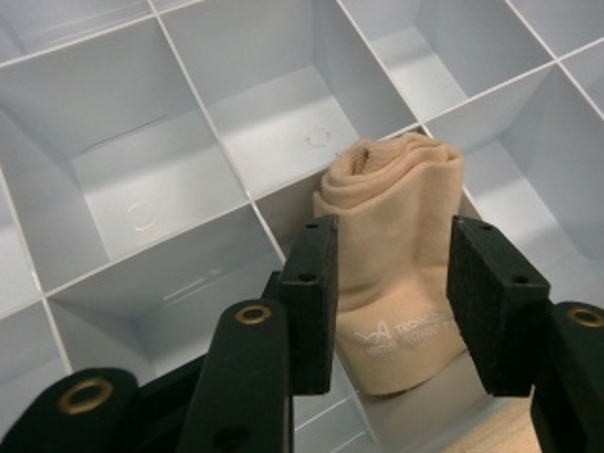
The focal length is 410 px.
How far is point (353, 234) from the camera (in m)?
0.116
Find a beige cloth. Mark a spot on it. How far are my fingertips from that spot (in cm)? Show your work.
Where the fingertips would meet: pixel (390, 254), depth ≈ 11.4 cm
Beige cloth: pixel (391, 184), depth ≈ 12.1 cm
Forward = object depth - fingertip depth = 12.1 - 11.4 = 0.7 cm
Right of the fingertips ≈ 0.1 cm
Down from the fingertips ≈ -2.0 cm
Straight-line distance = √(forward² + right² + down²) = √(0.7² + 0.1² + (-2.0)²) = 2.1 cm
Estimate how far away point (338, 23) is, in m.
0.157
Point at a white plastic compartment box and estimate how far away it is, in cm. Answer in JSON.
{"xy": [159, 116], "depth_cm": 18.4}
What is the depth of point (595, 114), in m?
0.146
